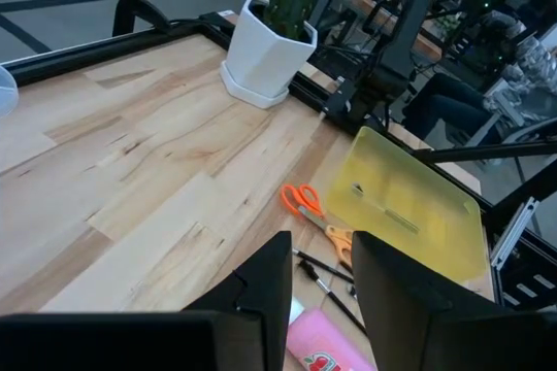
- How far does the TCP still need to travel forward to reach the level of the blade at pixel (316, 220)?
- roughly 13.4 in
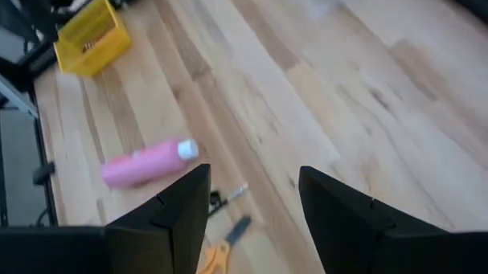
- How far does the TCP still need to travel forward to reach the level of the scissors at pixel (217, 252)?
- roughly 7.2 in
